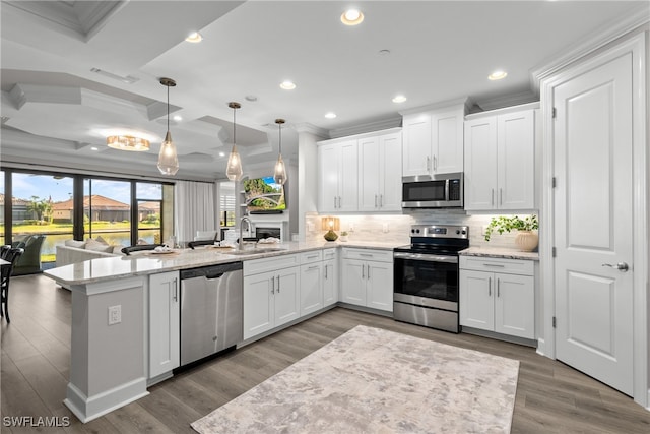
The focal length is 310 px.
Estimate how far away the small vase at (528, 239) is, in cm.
343.9
